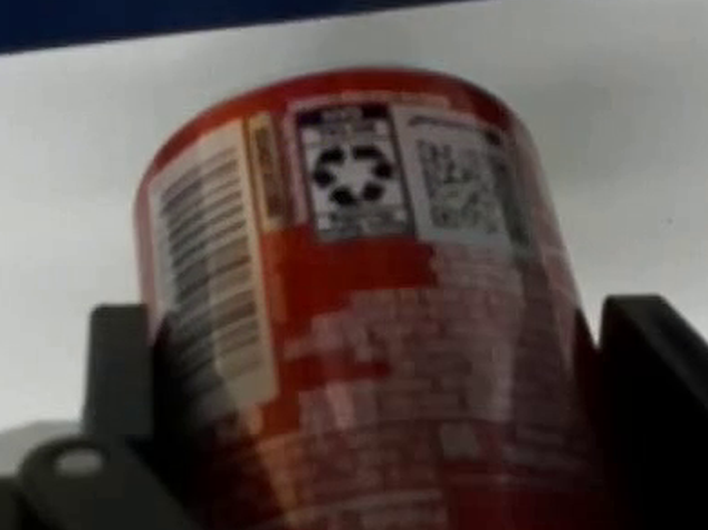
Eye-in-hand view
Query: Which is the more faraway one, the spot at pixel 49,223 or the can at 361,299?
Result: The spot at pixel 49,223.
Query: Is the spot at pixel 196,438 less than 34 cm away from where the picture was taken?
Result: Yes.
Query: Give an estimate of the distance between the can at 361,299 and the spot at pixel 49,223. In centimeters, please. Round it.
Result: 13 cm.
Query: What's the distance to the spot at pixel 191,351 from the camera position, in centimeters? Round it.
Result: 15 cm.
